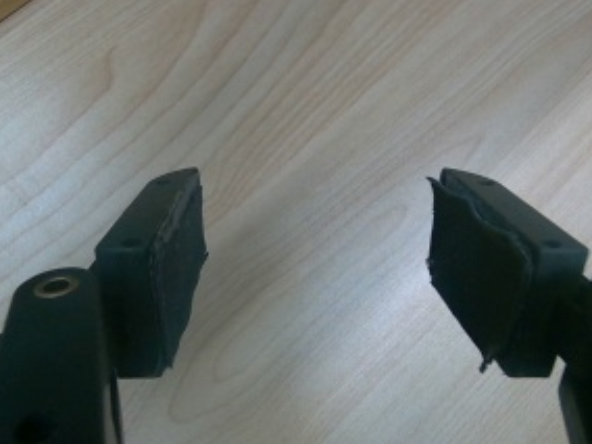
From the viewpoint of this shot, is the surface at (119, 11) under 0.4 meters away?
Yes
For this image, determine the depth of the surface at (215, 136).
18.7 centimeters
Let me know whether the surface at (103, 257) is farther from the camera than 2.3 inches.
Yes
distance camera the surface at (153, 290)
7.9 centimeters
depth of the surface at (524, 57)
21.2 centimeters
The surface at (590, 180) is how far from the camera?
20.7 centimeters
